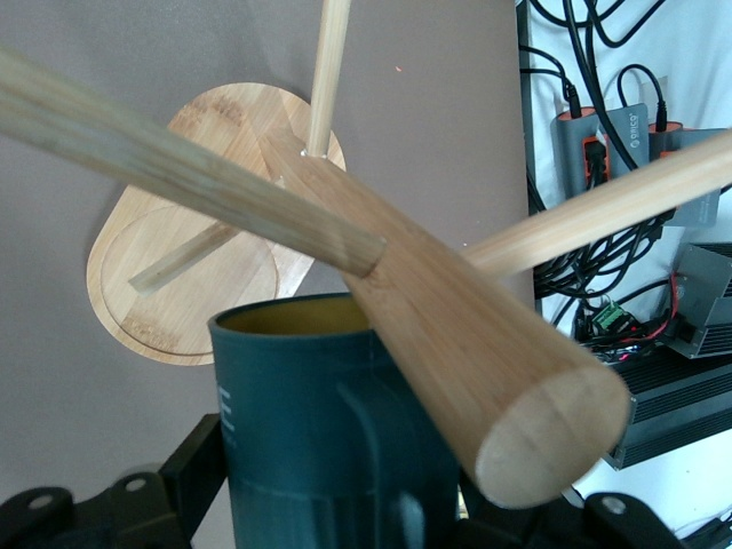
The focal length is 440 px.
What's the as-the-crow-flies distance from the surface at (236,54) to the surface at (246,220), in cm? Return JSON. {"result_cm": 25.4}
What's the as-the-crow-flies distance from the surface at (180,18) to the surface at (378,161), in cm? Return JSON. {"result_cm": 15.6}
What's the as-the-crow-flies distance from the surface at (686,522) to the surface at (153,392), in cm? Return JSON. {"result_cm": 92.3}
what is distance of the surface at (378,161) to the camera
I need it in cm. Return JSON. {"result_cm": 33.8}
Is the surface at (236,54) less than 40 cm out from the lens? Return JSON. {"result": true}
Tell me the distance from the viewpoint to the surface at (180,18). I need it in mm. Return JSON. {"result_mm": 264}
